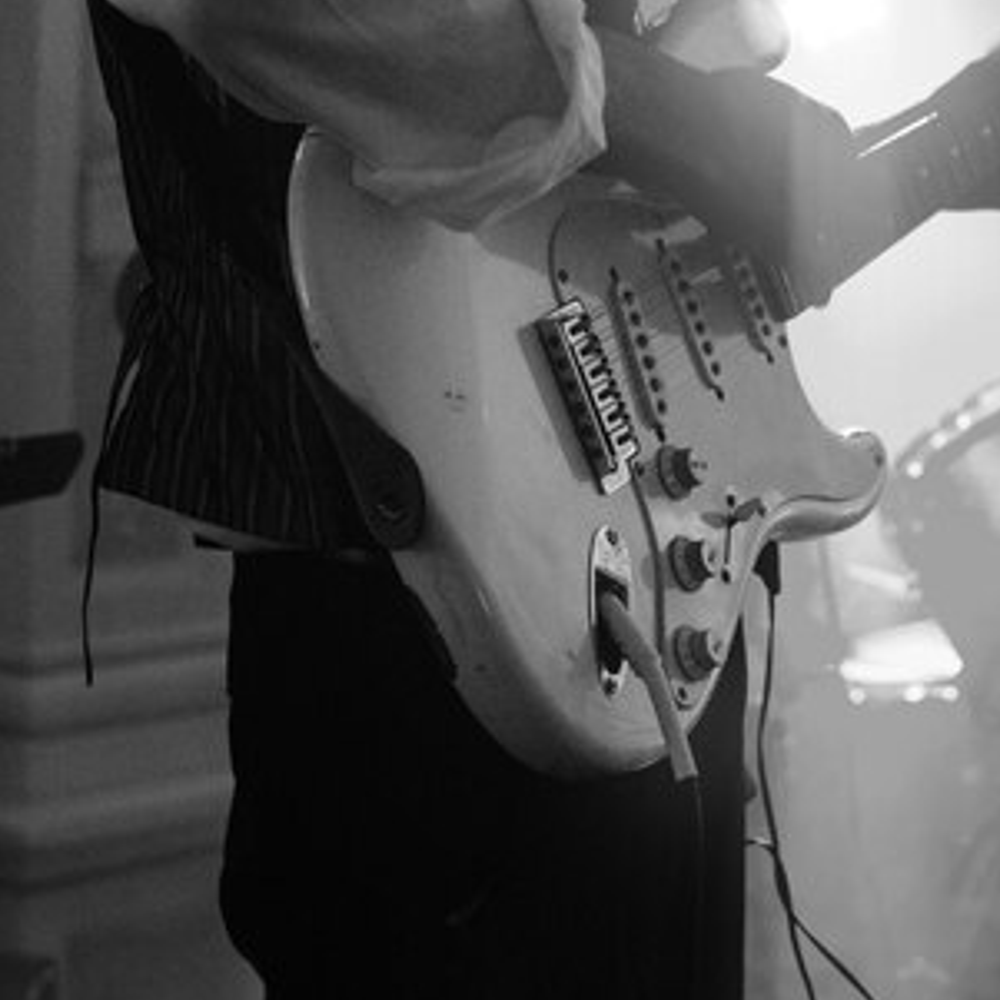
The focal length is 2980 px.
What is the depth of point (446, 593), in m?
1.166
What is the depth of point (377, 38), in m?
1.145
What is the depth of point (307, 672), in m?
1.229
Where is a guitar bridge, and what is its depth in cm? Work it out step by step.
Location: (589, 393)
Endpoints: (559, 307), (622, 486)
Apparent size = √((622 - 559)² + (486 - 307)²) = 190 px
True size ≈ 8.0 cm
Depth = focal length × true size / apparent size = 2980 × 8.0 / 190 = 125.5 cm
